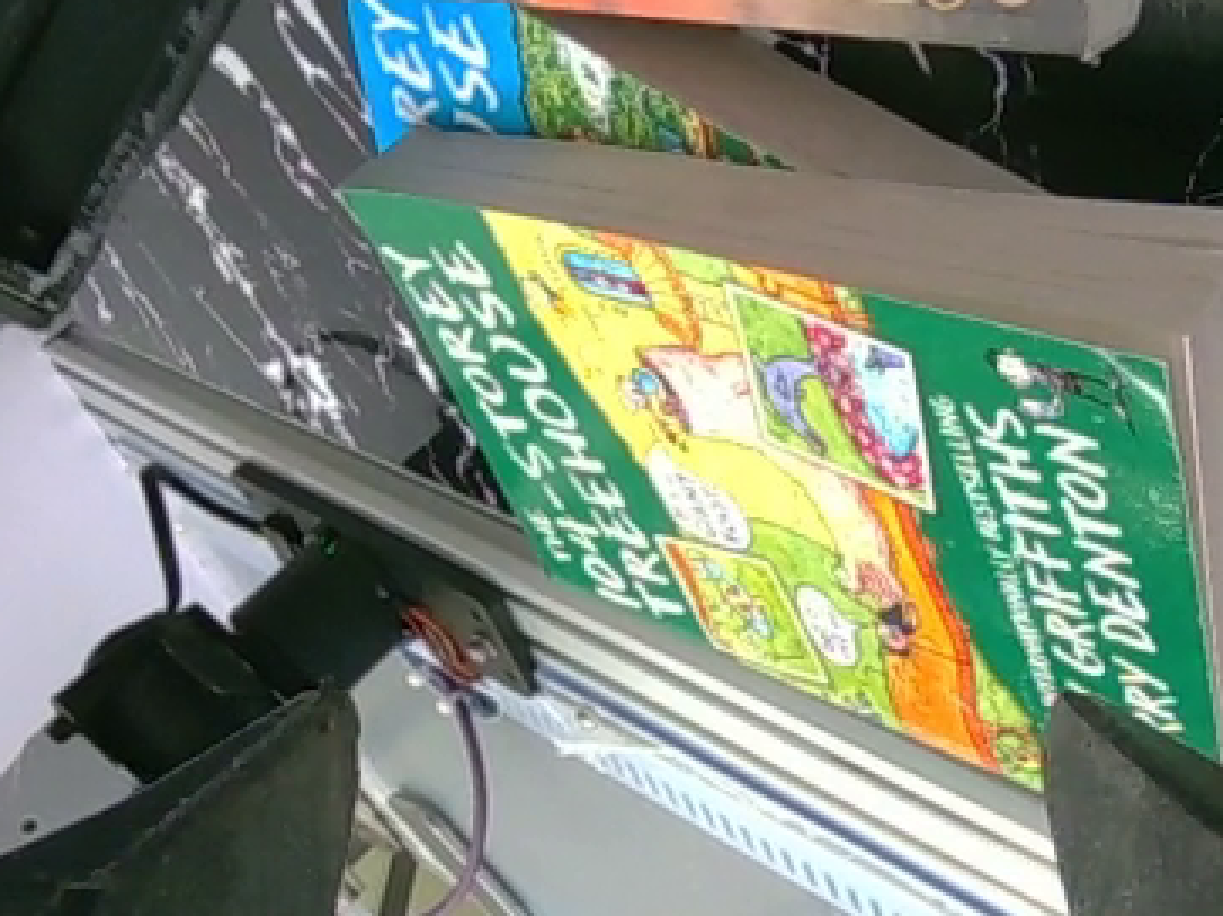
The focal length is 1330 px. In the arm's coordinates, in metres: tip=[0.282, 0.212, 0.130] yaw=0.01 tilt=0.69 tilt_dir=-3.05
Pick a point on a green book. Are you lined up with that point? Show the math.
Green book: at (920, 447)
Going straight down, the gripper lands at: (1030, 362)
Offset right in the image ≈ -0.015 m
Offset up in the image ≈ -0.032 m
Image right, in the arm's axes = (cos(yaw), sin(yaw)) = (cos(0.01), sin(0.01)) = (1.000, 0.010)
Image up, in the arm's axes = (-sin(yaw), cos(yaw)) = (-0.010, 1.000)
Move = offset right * image right + offset up * image up = -0.015 * (1.000, 0.010) + (-0.032) * (-0.010, 1.000) = (-0.015, -0.032) m
New position = tip + move = (0.282, 0.212) + (-0.015, -0.032) = (0.267, 0.180) m
Length of the move = sqrt((-0.015)^2 + (-0.032)^2) = 0.035 m
Lined up (within 0.02 m)? 0.035 >= 0.02, so no
